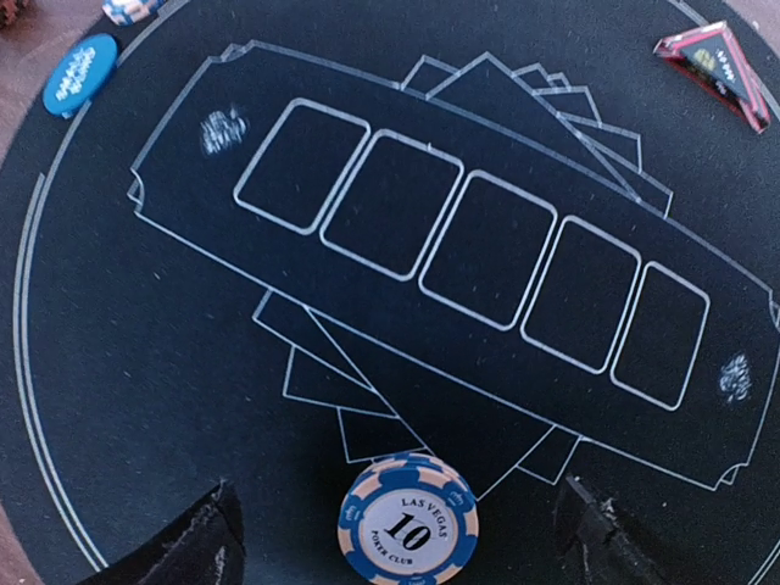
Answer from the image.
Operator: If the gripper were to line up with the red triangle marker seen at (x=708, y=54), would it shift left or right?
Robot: right
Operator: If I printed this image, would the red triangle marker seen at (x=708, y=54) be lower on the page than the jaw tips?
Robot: no
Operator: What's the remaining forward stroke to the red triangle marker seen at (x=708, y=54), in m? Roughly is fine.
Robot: roughly 0.11 m
